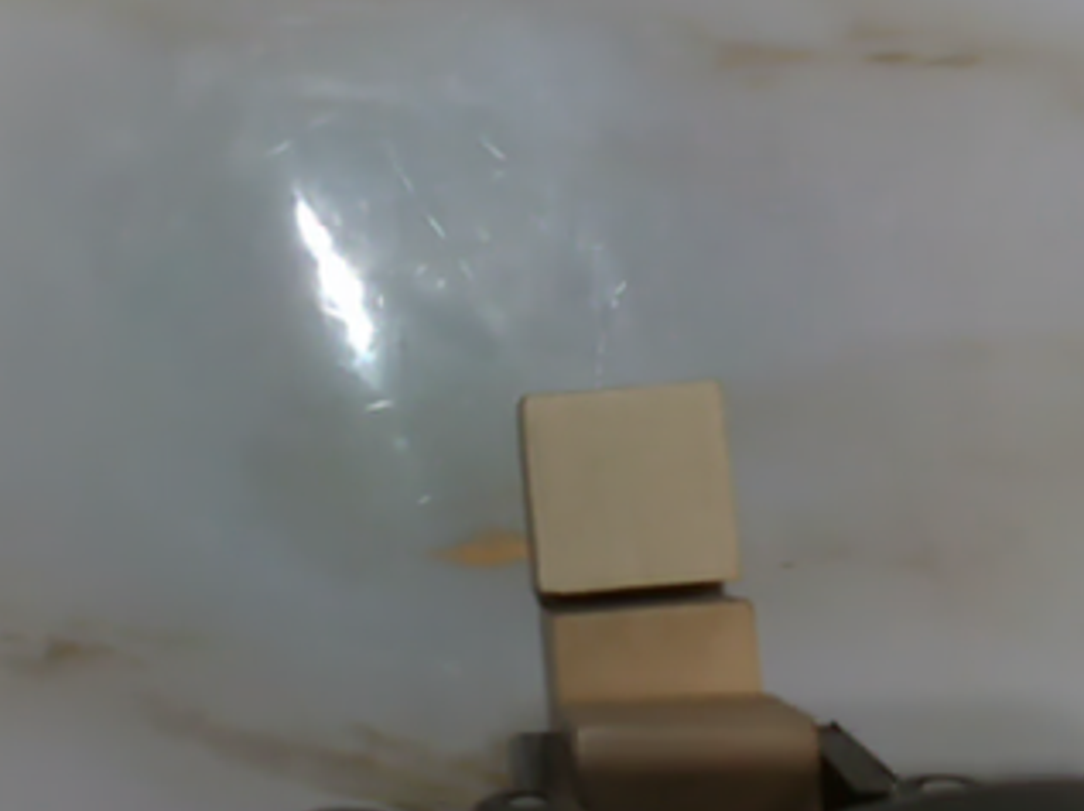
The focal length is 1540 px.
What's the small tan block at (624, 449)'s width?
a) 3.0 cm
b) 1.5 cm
a)
